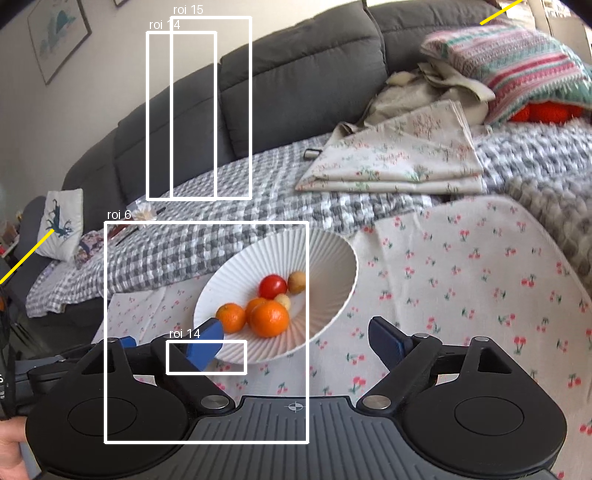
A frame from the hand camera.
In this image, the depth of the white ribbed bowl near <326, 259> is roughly 0.348 metres.
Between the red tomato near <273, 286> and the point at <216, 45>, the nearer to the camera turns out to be the red tomato near <273, 286>.
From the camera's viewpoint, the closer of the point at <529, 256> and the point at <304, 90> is the point at <529, 256>.
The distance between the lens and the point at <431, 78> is 0.499 metres.
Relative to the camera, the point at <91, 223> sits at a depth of 1.092 metres.
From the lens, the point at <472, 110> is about 0.387 metres away.
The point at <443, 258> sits 0.293 metres from the camera.
